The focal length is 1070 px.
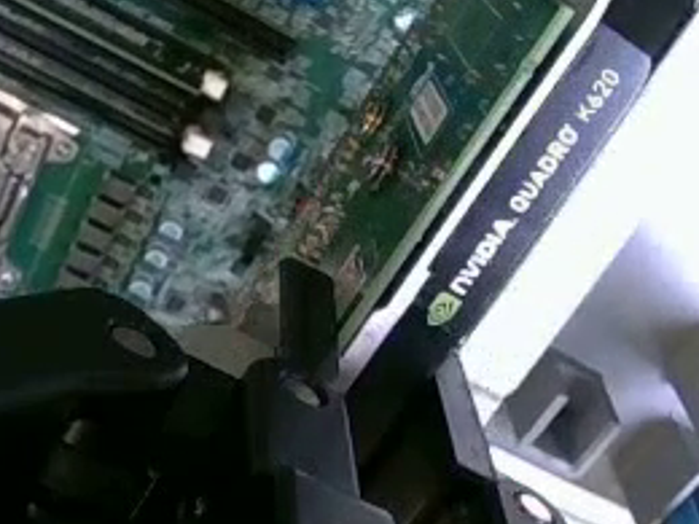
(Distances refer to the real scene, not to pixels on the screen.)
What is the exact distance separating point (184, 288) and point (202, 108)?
0.234ft

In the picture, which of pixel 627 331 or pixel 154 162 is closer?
pixel 154 162

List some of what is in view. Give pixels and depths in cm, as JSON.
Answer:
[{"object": "gpu", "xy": [477, 65], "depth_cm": 13.4}]

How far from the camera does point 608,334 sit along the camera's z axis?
425 mm

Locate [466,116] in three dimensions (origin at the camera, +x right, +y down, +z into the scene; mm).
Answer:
(14, -17, 130)

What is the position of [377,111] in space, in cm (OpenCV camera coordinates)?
(0.4, -2.2, 16.2)

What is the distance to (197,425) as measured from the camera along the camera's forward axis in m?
0.109

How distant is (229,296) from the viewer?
0.393m

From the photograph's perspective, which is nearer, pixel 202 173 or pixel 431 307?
pixel 431 307

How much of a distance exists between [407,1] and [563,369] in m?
0.152

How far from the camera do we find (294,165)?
1.222ft

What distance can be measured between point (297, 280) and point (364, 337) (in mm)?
17

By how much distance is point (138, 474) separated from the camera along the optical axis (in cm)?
10.5

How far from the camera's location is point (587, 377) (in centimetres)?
41.9

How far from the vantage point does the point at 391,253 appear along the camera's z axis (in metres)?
0.130

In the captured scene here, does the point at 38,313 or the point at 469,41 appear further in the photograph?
the point at 469,41

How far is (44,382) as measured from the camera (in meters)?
0.093

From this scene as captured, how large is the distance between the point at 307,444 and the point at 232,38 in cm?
26.5
